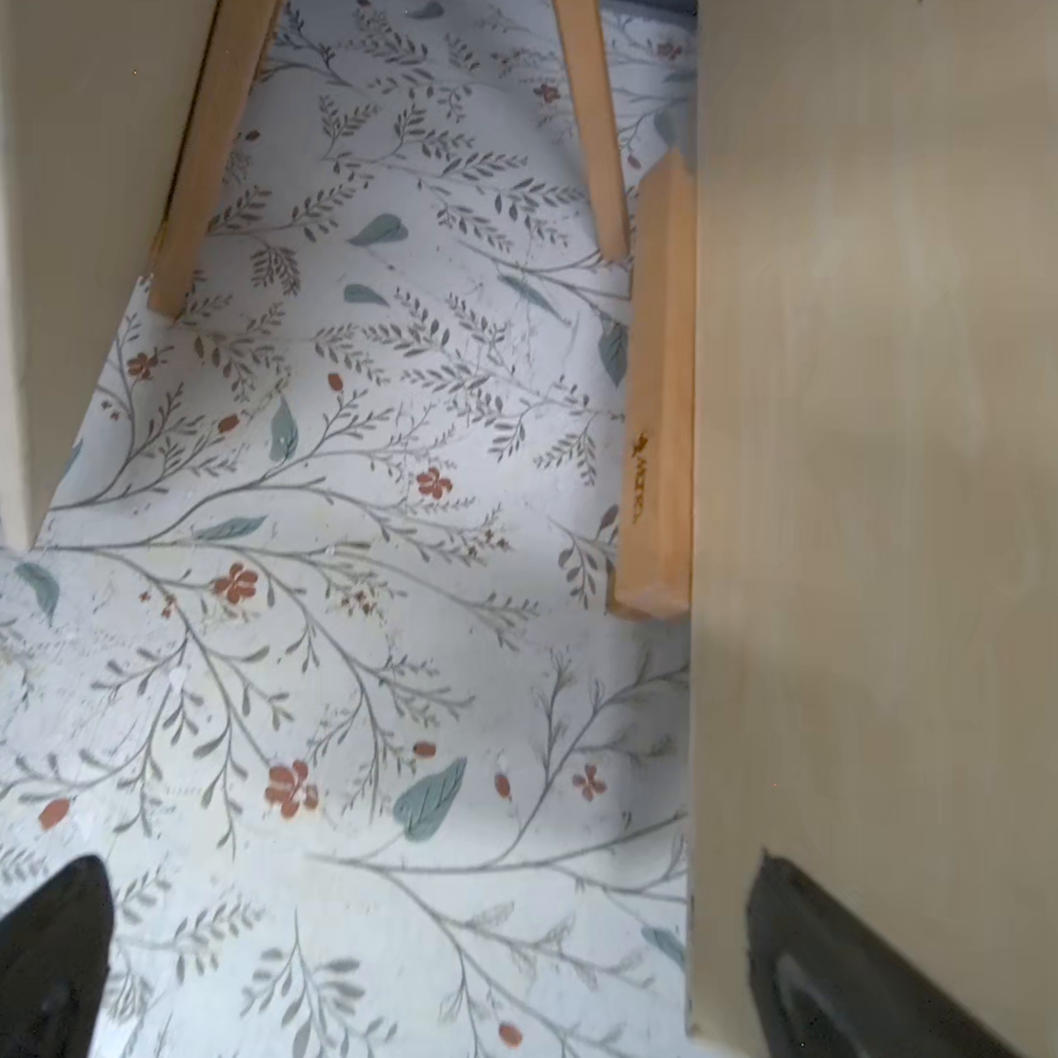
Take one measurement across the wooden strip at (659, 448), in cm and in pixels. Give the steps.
Real size ≈ 19.0 cm
Edge pixels: (650, 615), (677, 151)
Size in the image = sqrt((677 - 650)^2 + (615 - 151)^2) = 465 px
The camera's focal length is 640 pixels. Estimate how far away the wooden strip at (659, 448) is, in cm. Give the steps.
Depth = focal length * real size / size in the image = 640 * 19.0 / 465 = 26.2 cm
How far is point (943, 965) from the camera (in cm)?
13.1
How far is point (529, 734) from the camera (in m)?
0.248
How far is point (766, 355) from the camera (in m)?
0.215
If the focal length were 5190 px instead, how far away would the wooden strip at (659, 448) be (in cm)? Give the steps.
Depth = focal length * real size / size in the image = 5190 * 19.0 / 465 = 212.1 cm
